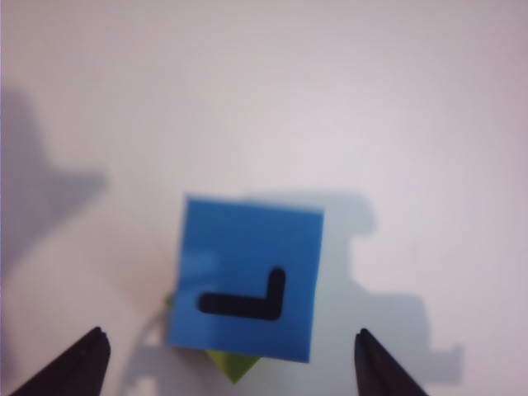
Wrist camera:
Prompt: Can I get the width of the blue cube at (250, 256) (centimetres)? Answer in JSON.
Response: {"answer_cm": 4.5}

